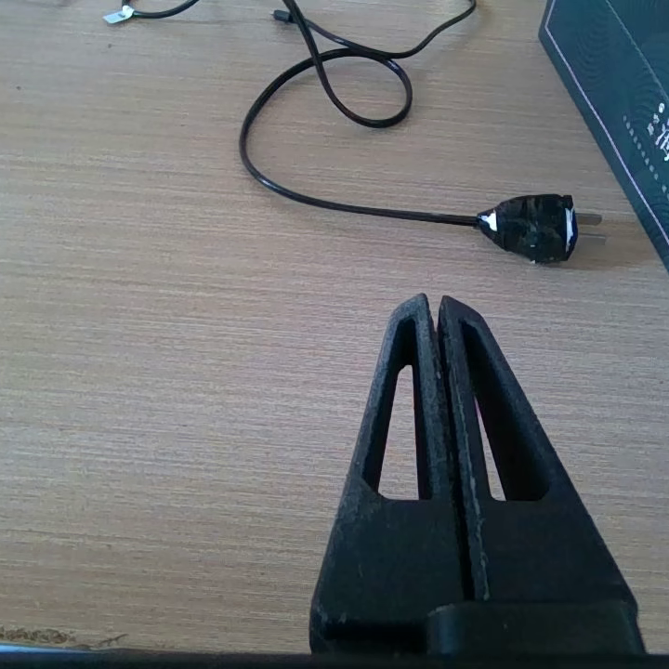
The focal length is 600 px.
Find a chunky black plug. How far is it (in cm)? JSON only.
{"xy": [528, 224], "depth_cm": 26.5}
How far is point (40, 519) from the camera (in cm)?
21.4
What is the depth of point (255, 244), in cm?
28.0
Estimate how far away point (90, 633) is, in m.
0.20
